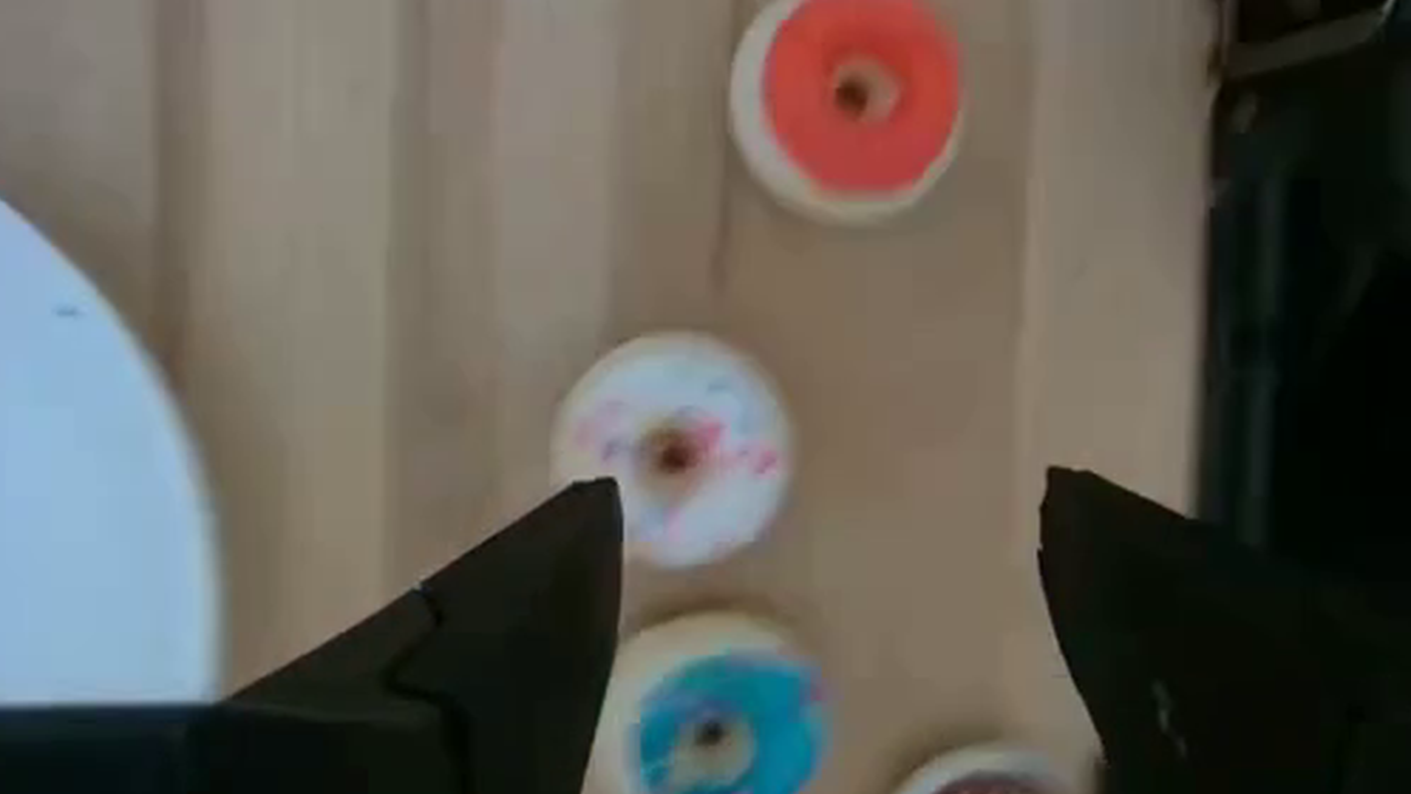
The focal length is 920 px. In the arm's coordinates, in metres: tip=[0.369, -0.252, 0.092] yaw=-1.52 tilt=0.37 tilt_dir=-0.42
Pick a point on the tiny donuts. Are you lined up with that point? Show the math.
Tiny donuts: at (670, 446)
Where the gripper would land: (715, 414)
Error right in the image ~ -0.009 m
Error up in the image ~ -0.008 m
Image right, in the arm's axes = (cos(yaw), sin(yaw)) = (cos(-1.52), sin(-1.52)) = (0.051, -0.999)
Image up, in the arm's axes = (-sin(yaw), cos(yaw)) = (0.999, 0.051)
Move = error right * image right + error up * image up = -0.009 * (0.051, -0.999) + (-0.008) * (0.999, 0.051) = (-0.008, 0.009) m
Goal = tip + move = (0.369, -0.252) + (-0.008, 0.009) = (0.361, -0.243) m
Distance to move = sqrt((-0.008)**2 + 0.009**2) = 0.012 m
Lined up (within 0.02 m)? 0.012 < 0.02, so yes
